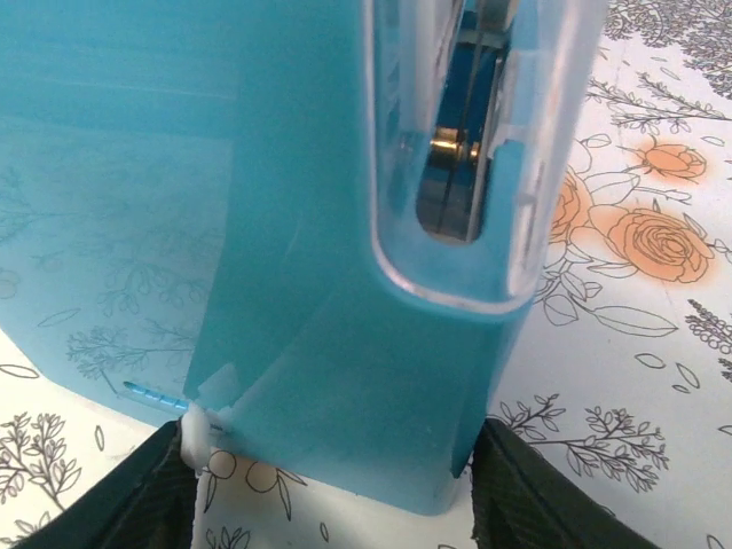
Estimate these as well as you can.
How much distance separates the camera from pixel 341,33 (inches)? Answer: 1.4 in
Say the depth of pixel 367,497. Measure in inches. Answer: 4.0 in
Which has more distance from the camera: pixel 84,459 or pixel 218,318? Answer: pixel 84,459
Pixel 32,332 — depth (inches)? Answer: 3.5 in
For this image, determine the depth of pixel 49,277. Measure in inches. Answer: 2.8 in
How far off is pixel 140,281 from whoever took this picture (inches)? Answer: 2.6 in
